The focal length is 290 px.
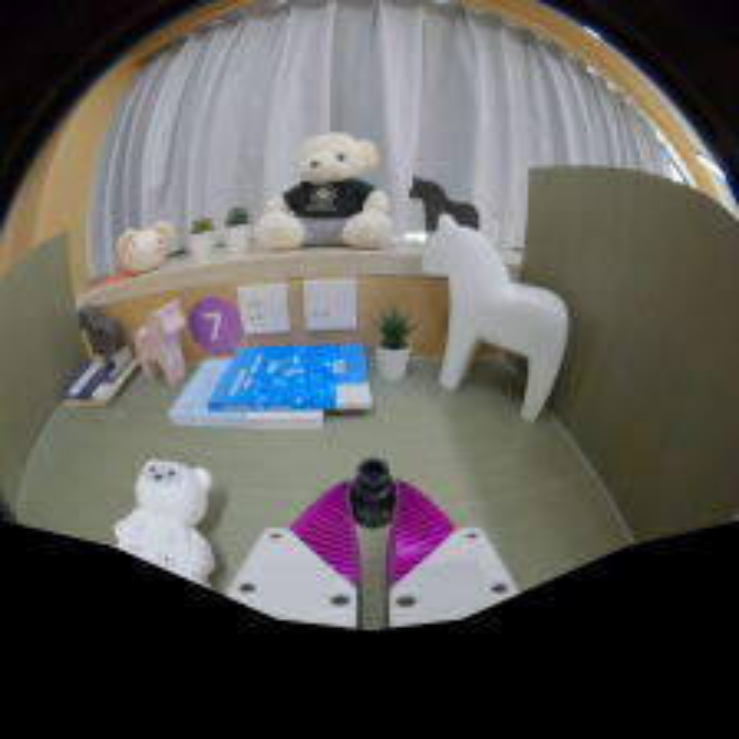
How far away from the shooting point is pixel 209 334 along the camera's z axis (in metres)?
0.48

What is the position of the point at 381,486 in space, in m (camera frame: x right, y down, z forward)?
(0.005, 0.057, 0.131)

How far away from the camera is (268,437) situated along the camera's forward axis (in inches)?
14.04

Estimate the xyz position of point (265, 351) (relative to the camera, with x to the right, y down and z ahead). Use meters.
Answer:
(-0.185, -0.031, 0.489)

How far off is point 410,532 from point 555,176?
1.610 feet

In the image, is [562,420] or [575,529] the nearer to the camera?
[575,529]

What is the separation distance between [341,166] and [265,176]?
16.64 inches

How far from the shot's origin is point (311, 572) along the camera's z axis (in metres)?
0.07

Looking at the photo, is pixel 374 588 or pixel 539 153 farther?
pixel 539 153

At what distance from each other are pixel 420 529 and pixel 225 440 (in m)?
0.33

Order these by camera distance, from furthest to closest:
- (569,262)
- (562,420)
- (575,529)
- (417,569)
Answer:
1. (562,420)
2. (569,262)
3. (575,529)
4. (417,569)

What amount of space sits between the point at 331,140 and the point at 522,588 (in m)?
0.69

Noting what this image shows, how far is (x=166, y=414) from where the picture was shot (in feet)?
1.24

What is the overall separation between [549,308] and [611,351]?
0.10 meters

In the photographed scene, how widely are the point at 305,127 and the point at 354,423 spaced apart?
864 mm

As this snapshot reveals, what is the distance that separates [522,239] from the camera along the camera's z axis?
0.88 meters

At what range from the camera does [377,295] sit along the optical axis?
1.565ft

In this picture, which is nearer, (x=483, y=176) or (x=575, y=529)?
(x=575, y=529)

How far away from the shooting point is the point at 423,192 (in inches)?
18.21

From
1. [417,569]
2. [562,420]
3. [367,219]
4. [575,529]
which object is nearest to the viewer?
[417,569]

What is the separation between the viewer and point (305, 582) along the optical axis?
6.8cm

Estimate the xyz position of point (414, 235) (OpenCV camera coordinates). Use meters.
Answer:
(0.145, -0.437, 0.875)

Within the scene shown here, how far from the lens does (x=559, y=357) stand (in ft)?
1.06
